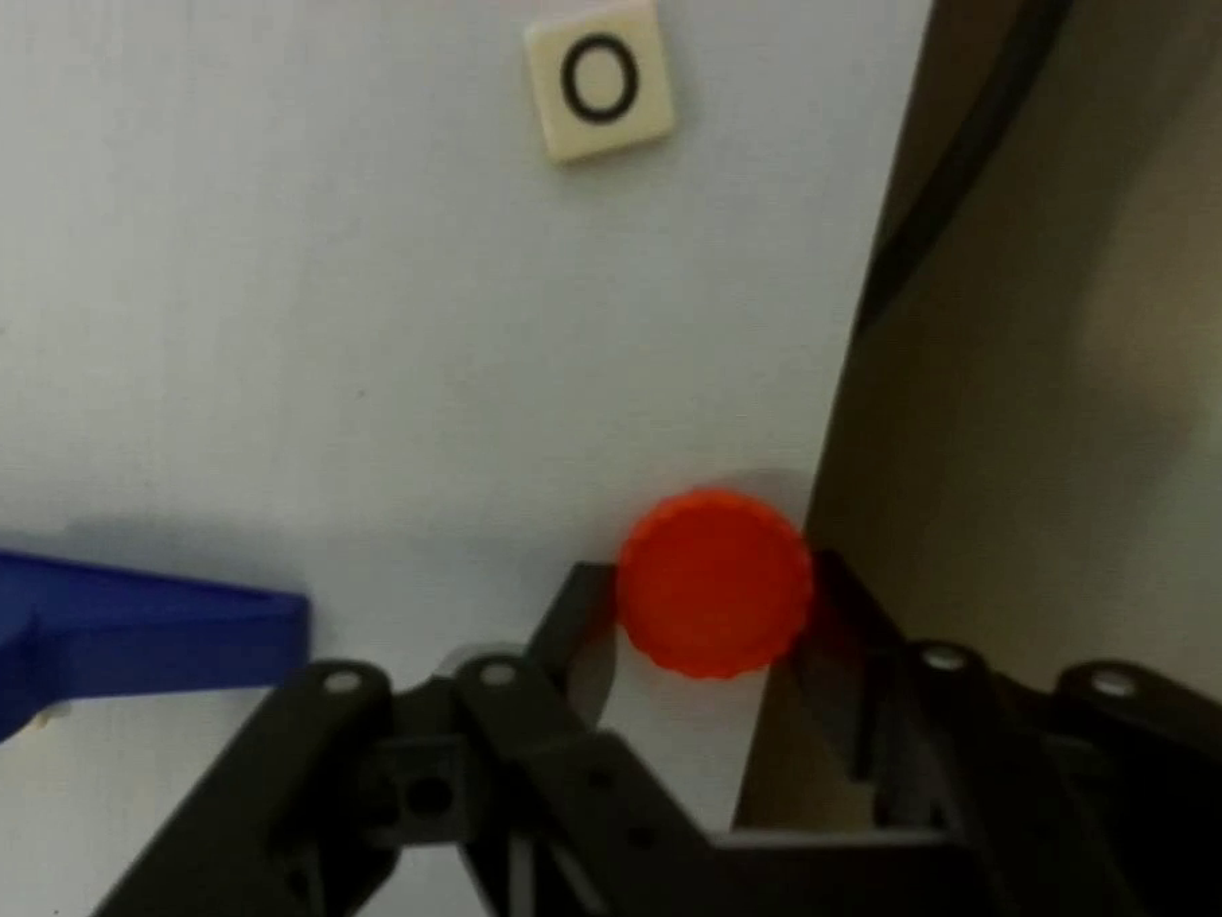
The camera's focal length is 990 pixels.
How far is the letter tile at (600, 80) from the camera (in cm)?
13.6
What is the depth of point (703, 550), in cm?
15.4
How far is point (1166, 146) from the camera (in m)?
0.195
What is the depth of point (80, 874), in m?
0.195
